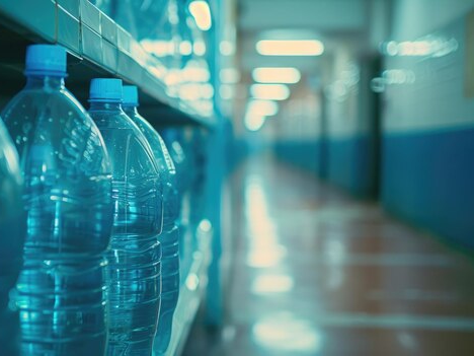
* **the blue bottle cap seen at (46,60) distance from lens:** 32in.
